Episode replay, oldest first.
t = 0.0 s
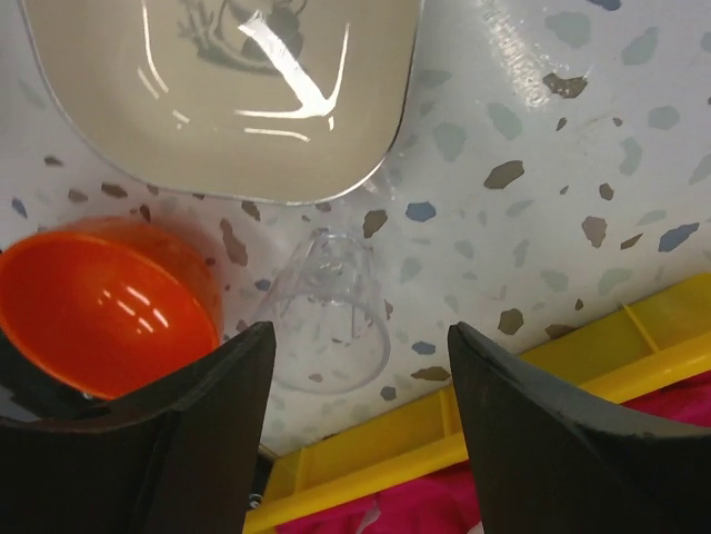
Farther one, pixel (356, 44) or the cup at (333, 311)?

The cup at (333, 311)

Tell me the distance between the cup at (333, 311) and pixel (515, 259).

Approx. 11.4 centimeters

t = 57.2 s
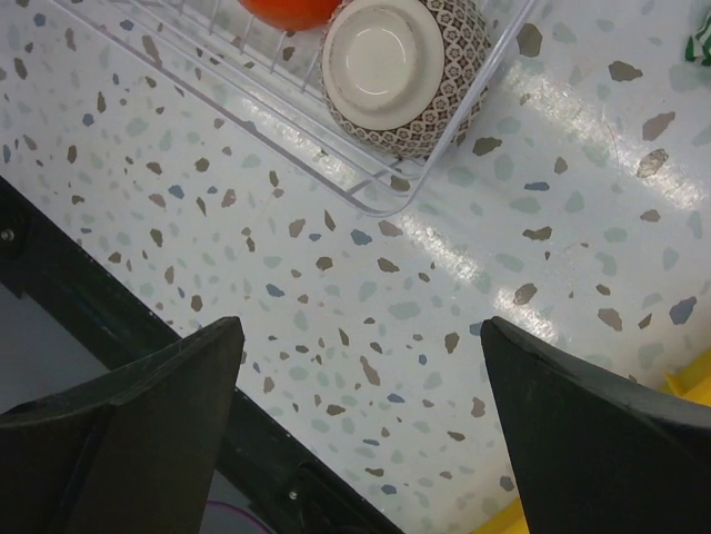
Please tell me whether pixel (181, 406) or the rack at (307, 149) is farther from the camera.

The rack at (307, 149)

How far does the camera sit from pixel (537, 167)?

Approx. 30.4 centimeters

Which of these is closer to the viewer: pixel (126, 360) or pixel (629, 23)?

Pixel (629, 23)

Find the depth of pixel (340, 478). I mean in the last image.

Approx. 44.7 centimeters

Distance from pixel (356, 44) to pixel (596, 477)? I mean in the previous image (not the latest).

Approx. 18.8 centimeters

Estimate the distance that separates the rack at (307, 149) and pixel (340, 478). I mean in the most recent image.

Approx. 32.5 centimeters

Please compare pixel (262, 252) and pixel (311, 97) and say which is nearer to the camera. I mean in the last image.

Pixel (311, 97)

